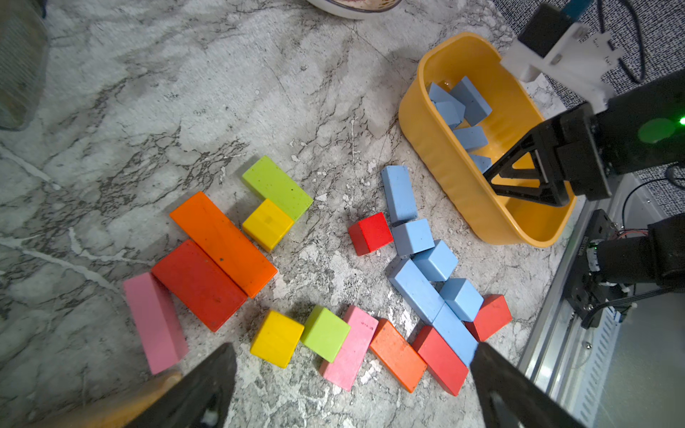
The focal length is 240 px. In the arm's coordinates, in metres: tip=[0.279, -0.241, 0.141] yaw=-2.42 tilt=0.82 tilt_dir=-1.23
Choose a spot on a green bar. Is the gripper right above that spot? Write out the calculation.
Green bar: pixel (265, 177)
Spot straight below the gripper: (301, 323)
Error right in the picture ≈ -0.036 m
Error up in the picture ≈ 0.113 m
Picture right, in the arm's axes = (cos(yaw), sin(yaw)) = (cos(-2.42), sin(-2.42)) = (-0.751, -0.661)
Picture up, in the arm's axes = (-sin(yaw), cos(yaw)) = (0.661, -0.751)
Move = error right × picture right + error up × picture up = -0.036 × (-0.751, -0.661) + 0.113 × (0.661, -0.751) = (0.102, -0.061) m
Target = tip + move = (0.279, -0.241) + (0.102, -0.061) = (0.381, -0.302) m
Length of the move = √(0.102² + (-0.061)²) = 0.119 m
Lined up (within 0.02 m)? 0.119 ≥ 0.02, so no
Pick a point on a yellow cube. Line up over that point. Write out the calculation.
Yellow cube: pixel (267, 225)
Spot straight below the gripper: (301, 323)
Error right in the picture ≈ -0.031 m
Error up in the picture ≈ 0.070 m
Picture right, in the arm's axes = (cos(yaw), sin(yaw)) = (cos(-2.42), sin(-2.42)) = (-0.751, -0.661)
Picture up, in the arm's axes = (-sin(yaw), cos(yaw)) = (0.661, -0.751)
Move = error right × picture right + error up × picture up = -0.031 × (-0.751, -0.661) + 0.070 × (0.661, -0.751) = (0.070, -0.032) m
Target = tip + move = (0.279, -0.241) + (0.070, -0.032) = (0.349, -0.273) m
Length of the move = √(0.070² + (-0.032)²) = 0.077 m
Lined up before the move (within 0.02 m)? 0.077 ≥ 0.02, so no
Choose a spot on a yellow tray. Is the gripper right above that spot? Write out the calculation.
Yellow tray: pixel (505, 220)
Spot straight below the gripper: (301, 323)
Error right in the picture ≈ 0.203 m
Error up in the picture ≈ 0.090 m
Picture right, in the arm's axes = (cos(yaw), sin(yaw)) = (cos(-2.42), sin(-2.42)) = (-0.751, -0.661)
Picture up, in the arm's axes = (-sin(yaw), cos(yaw)) = (0.661, -0.751)
Move = error right × picture right + error up × picture up = 0.203 × (-0.751, -0.661) + 0.090 × (0.661, -0.751) = (-0.093, -0.202) m
Target = tip + move = (0.279, -0.241) + (-0.093, -0.202) = (0.186, -0.443) m
Length of the move = √((-0.093)² + (-0.202)²) = 0.222 m
Lined up (within 0.02 m)? 0.222 ≥ 0.02, so no
